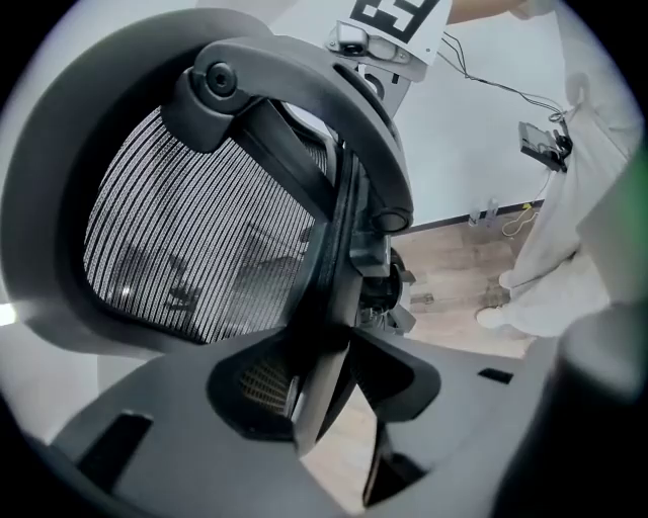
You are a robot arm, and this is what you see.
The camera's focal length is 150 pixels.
point (x=437, y=256) z-depth: 83.5 centimetres.
depth at point (x=459, y=206): 71.3 centimetres.
point (x=412, y=256) z-depth: 94.3 centimetres.
spatial distance point (x=460, y=286) to point (x=422, y=308): 25.1 centimetres.
sensor-to-point (x=429, y=278) distance: 82.4 centimetres.
point (x=422, y=222) camera range: 94.3 centimetres.
point (x=460, y=286) camera depth: 69.4 centimetres.
point (x=422, y=308) observed depth: 78.8 centimetres.
